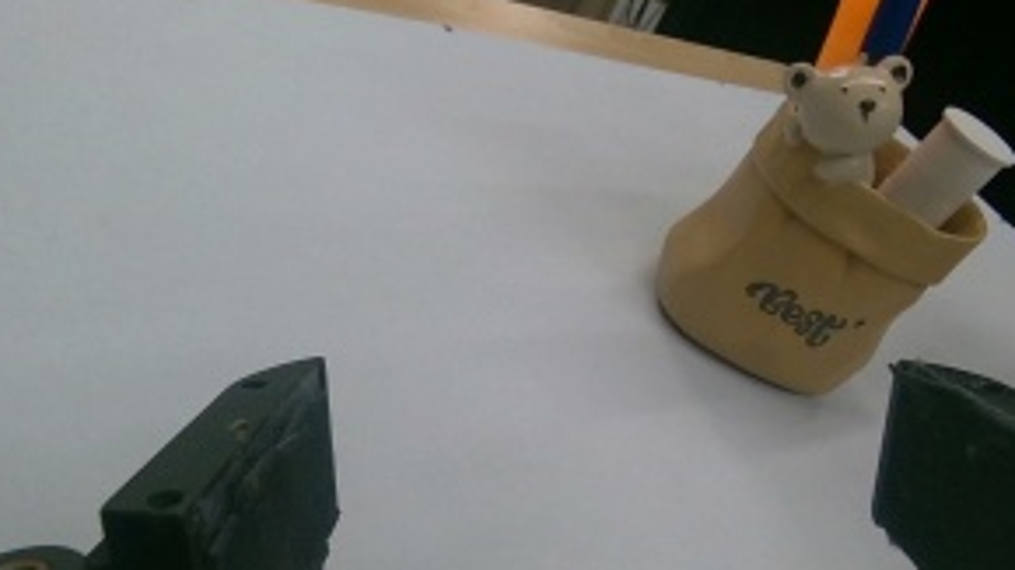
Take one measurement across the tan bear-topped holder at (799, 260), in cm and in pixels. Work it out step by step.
Actual span ≈ 10.1 cm
Edges: (715, 353), (906, 148)
Span in pixels = √((906 - 715)² + (353 - 148)²) = 280 px
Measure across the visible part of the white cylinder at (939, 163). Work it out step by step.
Actual span ≈ 2.3 cm
Edges: (919, 145), (973, 194)
Span in pixels = √((973 - 919)² + (194 - 145)²) = 73 px
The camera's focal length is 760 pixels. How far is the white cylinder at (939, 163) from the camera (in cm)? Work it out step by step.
Distance = focal length × actual span / span in pixels = 760 × 2.3 / 73 = 23.9 cm
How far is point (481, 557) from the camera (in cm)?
18.1
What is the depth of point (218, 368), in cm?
18.7
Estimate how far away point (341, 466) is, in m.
0.18
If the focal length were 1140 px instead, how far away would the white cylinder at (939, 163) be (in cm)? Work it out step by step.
Distance = focal length × actual span / span in pixels = 1140 × 2.3 / 73 = 35.9 cm
